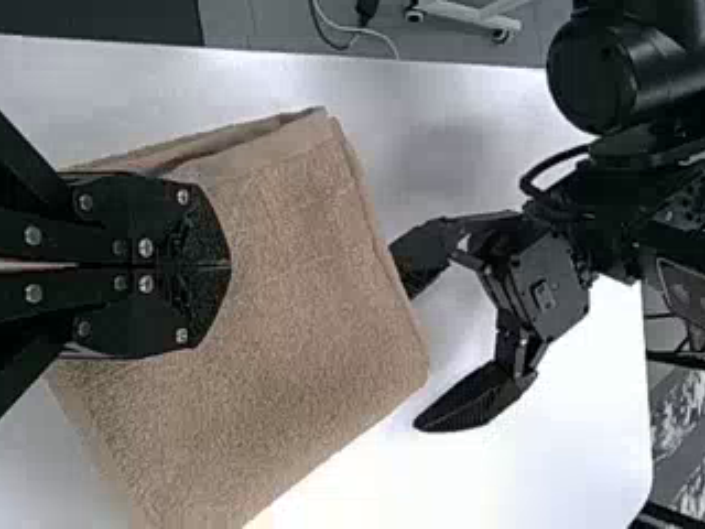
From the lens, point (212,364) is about 23 centimetres away.
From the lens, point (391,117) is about 36 centimetres away.
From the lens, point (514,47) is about 173 centimetres away.
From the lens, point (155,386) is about 22 centimetres away.
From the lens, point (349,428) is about 27 centimetres away.
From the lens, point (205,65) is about 28 centimetres away.
